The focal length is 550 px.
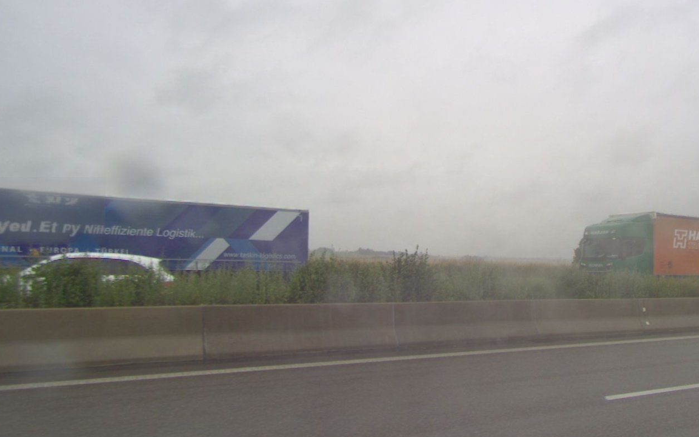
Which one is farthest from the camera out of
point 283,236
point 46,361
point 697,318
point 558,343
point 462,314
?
point 283,236

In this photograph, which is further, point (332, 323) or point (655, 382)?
point (332, 323)

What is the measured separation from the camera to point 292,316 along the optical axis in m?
9.80

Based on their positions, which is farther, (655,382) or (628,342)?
(628,342)

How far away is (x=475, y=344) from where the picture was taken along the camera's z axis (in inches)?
423

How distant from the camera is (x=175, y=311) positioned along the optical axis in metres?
9.08

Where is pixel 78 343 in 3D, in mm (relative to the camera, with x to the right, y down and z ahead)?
(-3951, 1792, 8451)

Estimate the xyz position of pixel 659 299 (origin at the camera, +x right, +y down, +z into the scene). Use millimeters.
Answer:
(8267, 2037, 13630)

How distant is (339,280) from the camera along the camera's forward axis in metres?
10.8

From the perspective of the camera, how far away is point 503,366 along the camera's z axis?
7.94 meters

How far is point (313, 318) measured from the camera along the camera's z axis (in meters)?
9.97

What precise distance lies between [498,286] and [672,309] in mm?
5503

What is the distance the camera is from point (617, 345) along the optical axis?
1001cm

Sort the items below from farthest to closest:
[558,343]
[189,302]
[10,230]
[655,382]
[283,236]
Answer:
[283,236]
[10,230]
[558,343]
[189,302]
[655,382]

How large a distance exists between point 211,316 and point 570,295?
8.19 meters

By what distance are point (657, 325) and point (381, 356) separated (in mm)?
8661

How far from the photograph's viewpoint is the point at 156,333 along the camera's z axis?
896 cm

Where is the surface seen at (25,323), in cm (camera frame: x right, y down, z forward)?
(-462, 148, 837)

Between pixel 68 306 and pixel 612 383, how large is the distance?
25.7ft

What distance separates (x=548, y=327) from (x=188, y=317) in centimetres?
768

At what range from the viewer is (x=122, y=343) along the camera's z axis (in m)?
8.65

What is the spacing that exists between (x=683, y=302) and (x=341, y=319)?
10.2 metres

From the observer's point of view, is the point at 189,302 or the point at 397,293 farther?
the point at 397,293
